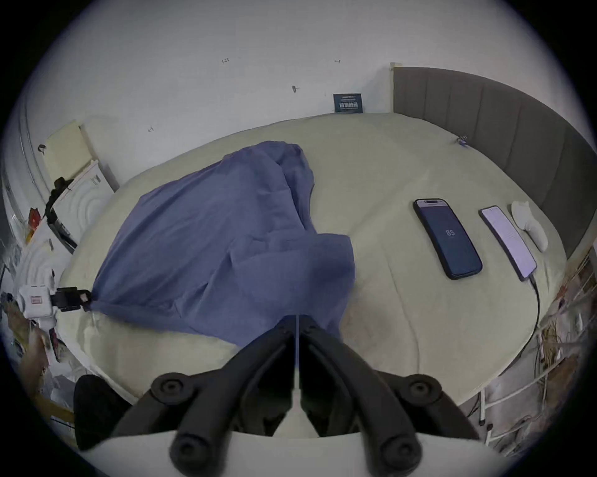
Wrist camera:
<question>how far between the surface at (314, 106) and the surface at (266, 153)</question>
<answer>Approximately 78.2 centimeters.</answer>
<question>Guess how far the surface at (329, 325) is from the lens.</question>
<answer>Approximately 15.7 centimeters.</answer>
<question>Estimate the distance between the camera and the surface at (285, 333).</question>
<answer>Approximately 8.4 centimeters.</answer>
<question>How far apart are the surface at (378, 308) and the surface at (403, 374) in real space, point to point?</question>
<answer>Approximately 7.8 centimeters.</answer>
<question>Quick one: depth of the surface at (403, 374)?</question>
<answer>Approximately 11.7 centimeters.</answer>
